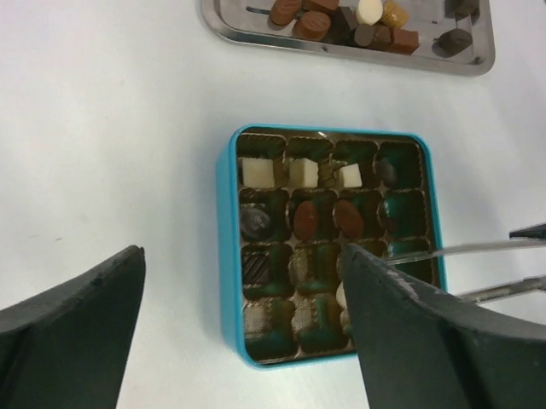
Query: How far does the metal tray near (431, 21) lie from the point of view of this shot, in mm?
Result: Approx. 426 mm
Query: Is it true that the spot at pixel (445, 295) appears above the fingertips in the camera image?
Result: No
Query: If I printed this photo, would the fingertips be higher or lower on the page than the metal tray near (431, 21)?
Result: Lower
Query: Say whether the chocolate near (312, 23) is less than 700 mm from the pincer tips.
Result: Yes
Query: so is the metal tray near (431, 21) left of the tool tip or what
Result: No
